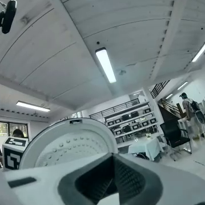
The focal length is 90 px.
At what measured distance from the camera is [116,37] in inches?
61.18

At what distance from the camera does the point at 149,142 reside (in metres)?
1.771

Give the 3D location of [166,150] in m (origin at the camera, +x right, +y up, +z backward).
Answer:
(2.002, -1.497, -2.024)

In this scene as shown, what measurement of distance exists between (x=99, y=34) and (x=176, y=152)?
338.8cm

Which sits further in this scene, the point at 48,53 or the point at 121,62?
the point at 121,62

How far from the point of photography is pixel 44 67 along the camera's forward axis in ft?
5.636

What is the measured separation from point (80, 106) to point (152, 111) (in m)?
3.093

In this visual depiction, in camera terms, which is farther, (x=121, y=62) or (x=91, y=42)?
(x=121, y=62)

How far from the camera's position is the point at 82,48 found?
146.2 cm

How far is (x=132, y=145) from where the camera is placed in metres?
2.113

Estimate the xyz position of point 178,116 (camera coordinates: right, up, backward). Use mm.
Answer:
(4599, -738, -4032)

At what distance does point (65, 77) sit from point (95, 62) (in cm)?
88.5

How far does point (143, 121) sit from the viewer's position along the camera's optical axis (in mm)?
2788

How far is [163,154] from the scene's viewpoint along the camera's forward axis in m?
1.914

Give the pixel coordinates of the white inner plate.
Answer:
[70,149]

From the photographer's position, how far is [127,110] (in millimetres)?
3304

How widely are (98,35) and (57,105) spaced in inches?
109.14
